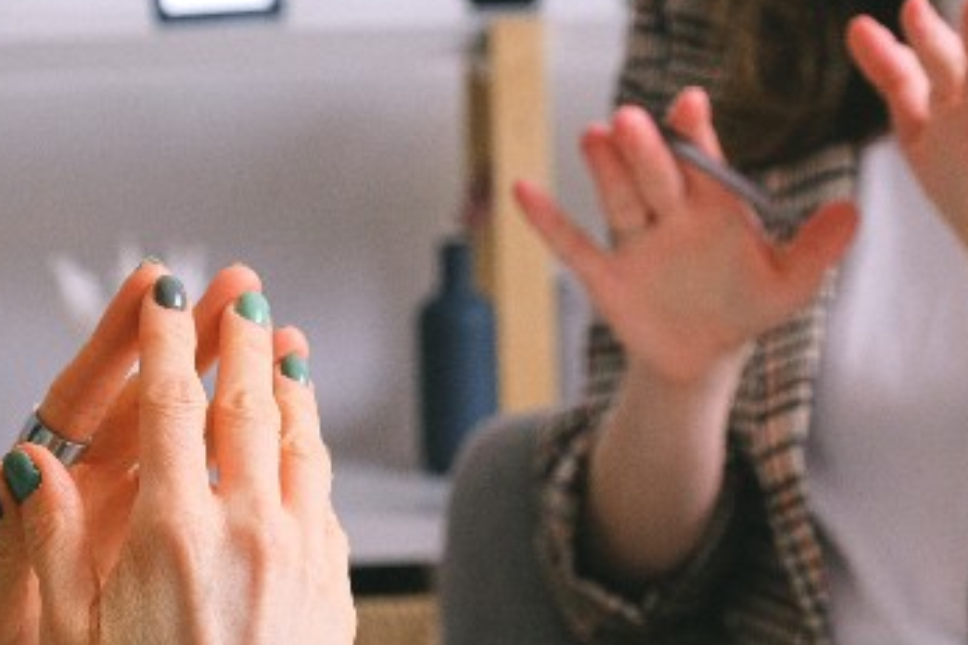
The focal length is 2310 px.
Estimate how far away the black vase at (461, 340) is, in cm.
226.8
